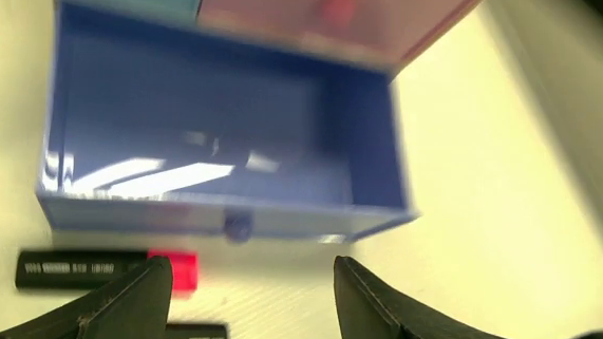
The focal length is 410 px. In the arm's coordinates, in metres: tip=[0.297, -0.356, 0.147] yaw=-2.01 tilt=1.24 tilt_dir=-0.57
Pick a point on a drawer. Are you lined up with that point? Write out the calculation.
Drawer: pixel (223, 161)
Where the gripper would land if lowered straight down: (180, 308)
Gap right in the picture ≈ 0.024 m
Gap up in the picture ≈ 0.109 m
Picture right, in the arm's axes = (cos(yaw), sin(yaw)) = (cos(-2.01), sin(-2.01)) = (-0.425, -0.905)
Picture up, in the arm's axes = (-sin(yaw), cos(yaw)) = (0.905, -0.425)
Move = gap right * picture right + gap up * picture up = 0.024 * (-0.425, -0.905) + 0.109 * (0.905, -0.425) = (0.088, -0.068) m
Goal = tip + move = (0.297, -0.356) + (0.088, -0.068) = (0.385, -0.424) m
Distance to move = sqrt(0.088^2 + (-0.068)^2) = 0.111 m
Lined up (within 0.02 m)? 0.111 >= 0.02, so no
